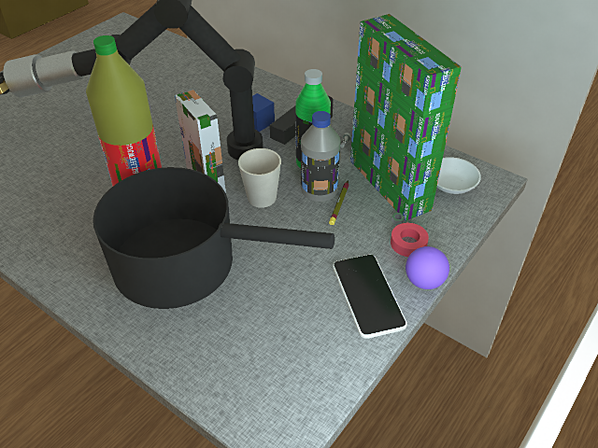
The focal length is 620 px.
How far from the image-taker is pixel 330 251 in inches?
40.29

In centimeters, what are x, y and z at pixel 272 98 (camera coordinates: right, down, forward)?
(-5.8, -27.1, 134.1)

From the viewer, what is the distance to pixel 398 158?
3.356 ft

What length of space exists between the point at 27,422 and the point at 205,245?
1.17 metres

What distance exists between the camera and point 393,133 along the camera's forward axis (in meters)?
1.01

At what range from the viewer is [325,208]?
43.16 inches

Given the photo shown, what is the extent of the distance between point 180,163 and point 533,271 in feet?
4.63

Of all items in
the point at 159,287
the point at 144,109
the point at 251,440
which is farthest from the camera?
the point at 144,109

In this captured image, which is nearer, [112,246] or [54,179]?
[112,246]

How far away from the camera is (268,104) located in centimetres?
124.1

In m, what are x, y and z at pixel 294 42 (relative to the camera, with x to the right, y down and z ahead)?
(-0.011, -0.473, 1.616)

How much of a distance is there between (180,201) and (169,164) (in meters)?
0.17

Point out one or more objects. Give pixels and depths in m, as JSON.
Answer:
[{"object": "bowl", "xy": [458, 175], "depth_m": 1.152}]

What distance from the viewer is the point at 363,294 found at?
3.113ft

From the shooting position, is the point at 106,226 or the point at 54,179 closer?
the point at 106,226

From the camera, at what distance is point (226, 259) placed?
0.96 metres

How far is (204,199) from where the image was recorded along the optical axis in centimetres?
102.4

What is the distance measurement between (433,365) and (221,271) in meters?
1.09
